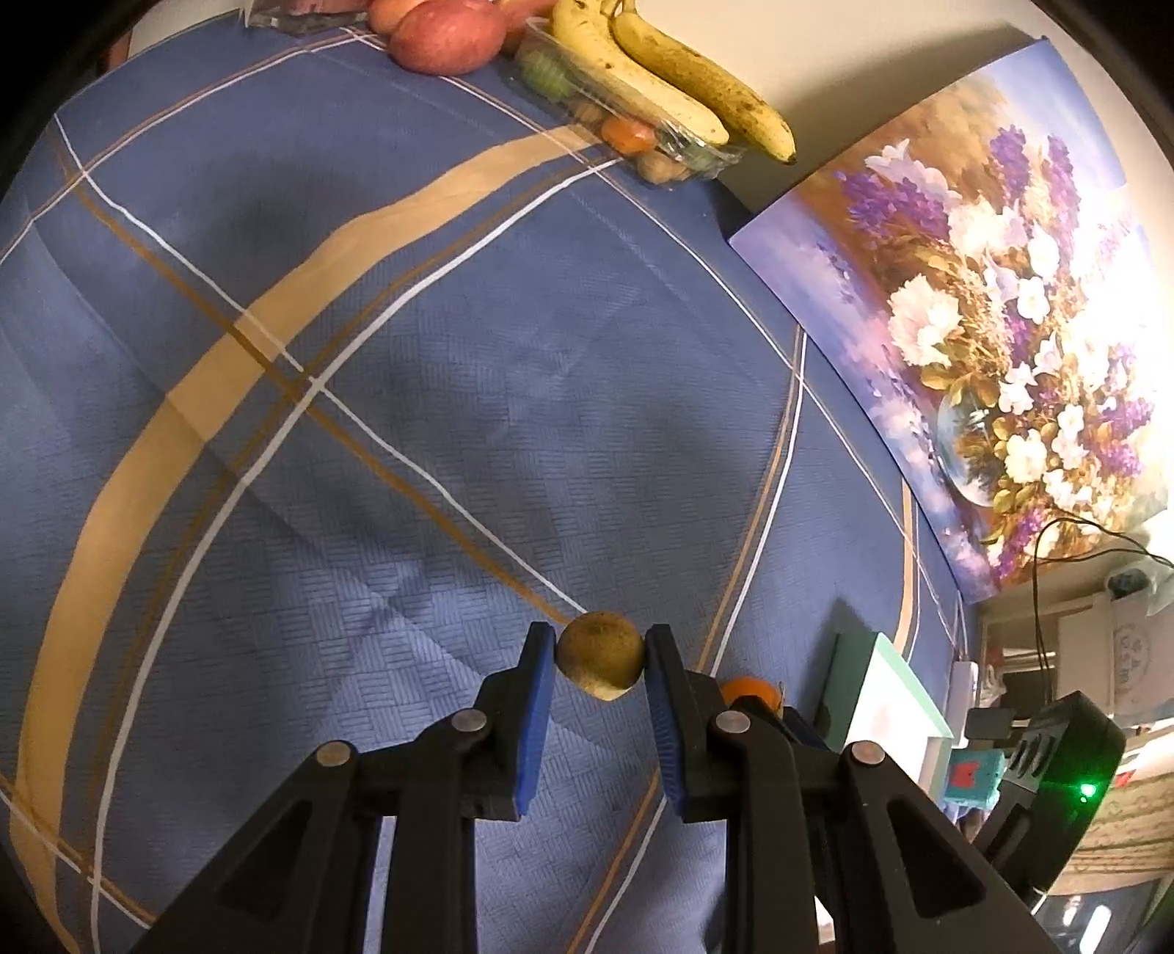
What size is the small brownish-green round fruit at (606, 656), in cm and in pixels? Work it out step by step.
Physical size: about 2.2 cm
Edge pixels: (566, 626), (637, 679)
Apparent size = sqrt((637 - 566)^2 + (679 - 626)^2) = 89 px
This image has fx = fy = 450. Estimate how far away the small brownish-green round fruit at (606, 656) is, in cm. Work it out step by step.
Depth = focal length * physical size / apparent size = 450 * 2.2 / 89 = 11.1 cm
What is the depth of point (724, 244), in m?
0.28
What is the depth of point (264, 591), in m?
0.11
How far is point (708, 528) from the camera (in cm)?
20.7
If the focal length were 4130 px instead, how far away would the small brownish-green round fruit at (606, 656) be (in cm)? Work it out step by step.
Depth = focal length * physical size / apparent size = 4130 * 2.2 / 89 = 102.1 cm
